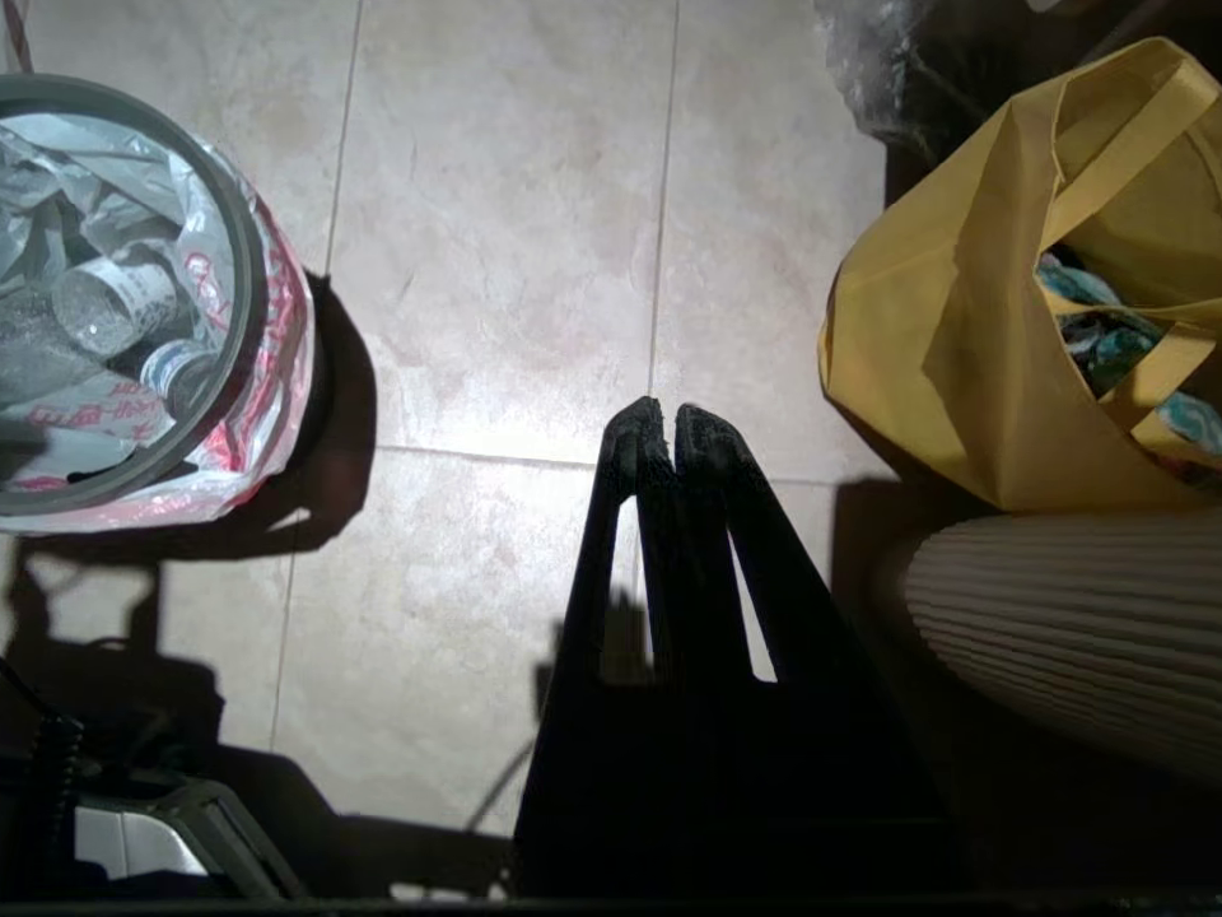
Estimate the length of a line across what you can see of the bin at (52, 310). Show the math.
Real span: about 25.6 cm
Edges: (52, 75), (52, 533)
Span in pixels = 533 - 75 = 458 px
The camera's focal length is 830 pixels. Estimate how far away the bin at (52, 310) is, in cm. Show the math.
Depth = focal length * real span / span in pixels = 830 * 25.6 / 458 = 46.4 cm
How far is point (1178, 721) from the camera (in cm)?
41.0
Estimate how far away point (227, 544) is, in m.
0.725
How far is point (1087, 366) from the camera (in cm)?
56.8
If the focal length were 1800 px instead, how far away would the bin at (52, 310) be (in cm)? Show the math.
Depth = focal length * real span / span in pixels = 1800 * 25.6 / 458 = 100.6 cm
